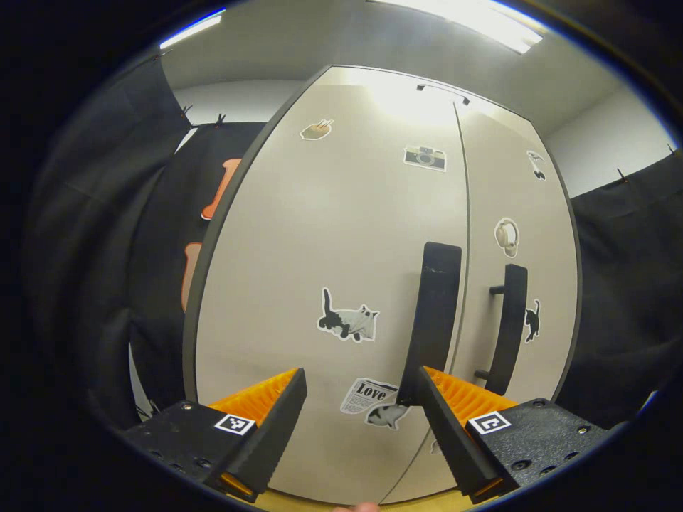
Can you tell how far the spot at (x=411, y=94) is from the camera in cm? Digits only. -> 30.5
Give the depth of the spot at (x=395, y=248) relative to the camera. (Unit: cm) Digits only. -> 20.1
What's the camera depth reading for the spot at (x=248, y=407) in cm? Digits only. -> 8.1
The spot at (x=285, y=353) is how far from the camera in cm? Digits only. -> 17.5
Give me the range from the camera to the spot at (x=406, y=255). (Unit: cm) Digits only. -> 19.8
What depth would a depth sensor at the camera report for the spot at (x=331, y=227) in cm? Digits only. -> 20.8
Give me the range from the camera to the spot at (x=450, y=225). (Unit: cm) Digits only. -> 20.8
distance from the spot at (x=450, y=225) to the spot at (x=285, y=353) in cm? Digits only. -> 20.8
